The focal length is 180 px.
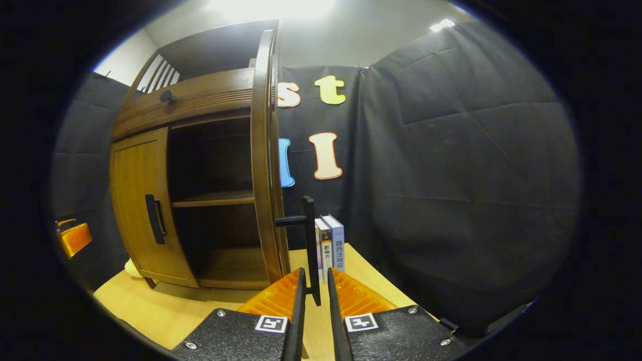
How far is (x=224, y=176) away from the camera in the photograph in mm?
655

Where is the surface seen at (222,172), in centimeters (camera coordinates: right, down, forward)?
(-40.2, -4.2, 65.3)

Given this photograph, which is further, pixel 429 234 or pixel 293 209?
pixel 293 209

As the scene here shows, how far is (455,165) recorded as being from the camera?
534mm

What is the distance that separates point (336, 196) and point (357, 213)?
0.593 feet

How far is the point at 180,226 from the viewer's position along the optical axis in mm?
341

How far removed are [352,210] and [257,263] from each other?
715 mm

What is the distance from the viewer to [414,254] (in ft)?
2.096

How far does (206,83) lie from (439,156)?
831 mm

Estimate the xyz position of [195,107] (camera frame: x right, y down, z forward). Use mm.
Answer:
(-295, -203, 311)

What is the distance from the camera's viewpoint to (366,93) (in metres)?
1.051

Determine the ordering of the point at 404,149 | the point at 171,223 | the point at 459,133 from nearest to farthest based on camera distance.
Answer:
the point at 171,223 → the point at 459,133 → the point at 404,149

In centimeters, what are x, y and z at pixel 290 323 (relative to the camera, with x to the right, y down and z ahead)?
(-1.4, 7.8, 5.8)

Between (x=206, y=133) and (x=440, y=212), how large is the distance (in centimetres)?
88.0

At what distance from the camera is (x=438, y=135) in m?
0.600

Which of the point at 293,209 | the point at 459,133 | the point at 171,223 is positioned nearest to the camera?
the point at 171,223

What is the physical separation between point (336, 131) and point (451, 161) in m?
0.751

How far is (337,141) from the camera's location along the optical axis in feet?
3.689

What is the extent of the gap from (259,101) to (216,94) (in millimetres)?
348

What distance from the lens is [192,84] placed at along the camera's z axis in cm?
30.9

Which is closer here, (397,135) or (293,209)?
(397,135)

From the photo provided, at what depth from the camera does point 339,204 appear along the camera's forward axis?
3.709ft

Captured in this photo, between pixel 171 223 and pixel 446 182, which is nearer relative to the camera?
pixel 171 223
